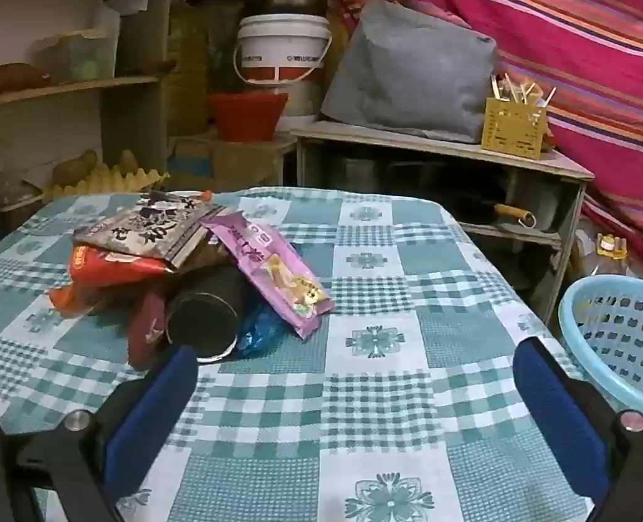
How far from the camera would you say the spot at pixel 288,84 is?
Depth: 1092 mm.
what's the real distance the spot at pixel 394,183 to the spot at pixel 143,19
About 888 mm apart.
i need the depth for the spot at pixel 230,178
Close to 945 mm.
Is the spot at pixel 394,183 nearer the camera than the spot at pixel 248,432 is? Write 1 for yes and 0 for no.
0
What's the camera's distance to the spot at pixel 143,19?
It's roughly 808 mm from the lens.
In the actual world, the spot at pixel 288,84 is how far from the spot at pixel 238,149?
roughly 334 mm
